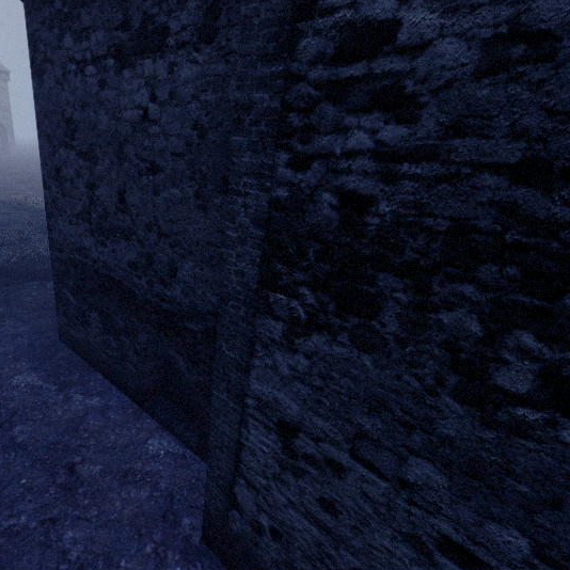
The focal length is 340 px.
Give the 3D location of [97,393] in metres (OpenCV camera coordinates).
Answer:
(-3.68, 2.12, 6.41)

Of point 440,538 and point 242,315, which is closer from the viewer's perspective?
point 440,538

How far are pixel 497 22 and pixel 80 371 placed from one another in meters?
8.08

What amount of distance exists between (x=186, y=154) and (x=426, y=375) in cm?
350

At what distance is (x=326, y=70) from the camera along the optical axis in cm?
216

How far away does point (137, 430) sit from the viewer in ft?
18.8

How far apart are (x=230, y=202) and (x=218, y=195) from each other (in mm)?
1136

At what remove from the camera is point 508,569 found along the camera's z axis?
208 centimetres

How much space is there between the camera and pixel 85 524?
13.7 feet

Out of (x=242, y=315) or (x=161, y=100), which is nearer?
(x=242, y=315)

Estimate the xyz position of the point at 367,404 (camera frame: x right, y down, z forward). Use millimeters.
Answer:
(569, 837, 2429)

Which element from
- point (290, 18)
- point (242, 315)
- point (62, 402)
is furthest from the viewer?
point (62, 402)

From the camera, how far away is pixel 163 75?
3.97 metres

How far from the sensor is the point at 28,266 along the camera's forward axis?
11959mm

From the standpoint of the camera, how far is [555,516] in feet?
6.18

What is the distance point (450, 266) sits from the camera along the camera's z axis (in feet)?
6.40

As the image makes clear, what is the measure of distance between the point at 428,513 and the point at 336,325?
4.49 feet

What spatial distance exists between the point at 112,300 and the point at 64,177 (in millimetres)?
2464

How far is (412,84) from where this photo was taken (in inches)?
74.6

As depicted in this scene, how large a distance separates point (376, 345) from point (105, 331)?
19.0ft

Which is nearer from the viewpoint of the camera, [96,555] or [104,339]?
[96,555]

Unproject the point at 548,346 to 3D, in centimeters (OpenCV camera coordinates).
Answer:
(128, 30, 176)

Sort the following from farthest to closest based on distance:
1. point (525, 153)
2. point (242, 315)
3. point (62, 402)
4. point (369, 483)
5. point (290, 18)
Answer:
point (62, 402) > point (242, 315) > point (369, 483) > point (290, 18) > point (525, 153)
